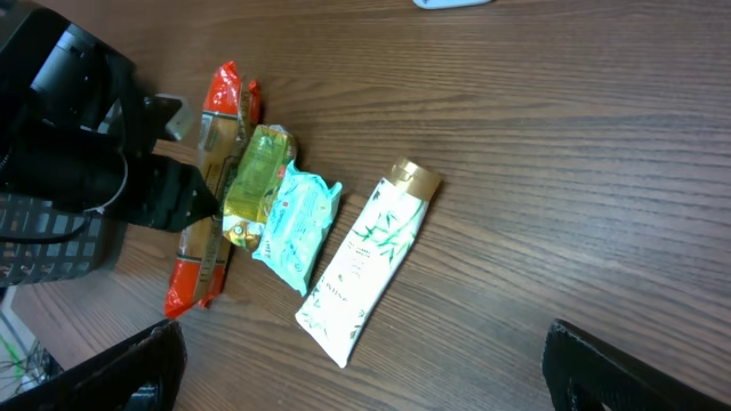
Suppose I rotate this shot 90° counterclockwise to make it portrait. Will the teal packet at column 303, row 211 sit lower or higher in the frame than the gold cap at column 415, row 180?
1. higher
2. lower
2

Imagine a barrier running down the left edge of the frame. Which would be nearer to it sideways, the gold cap at column 415, row 180 or the teal packet at column 303, row 211?
1. the teal packet
2. the gold cap
1

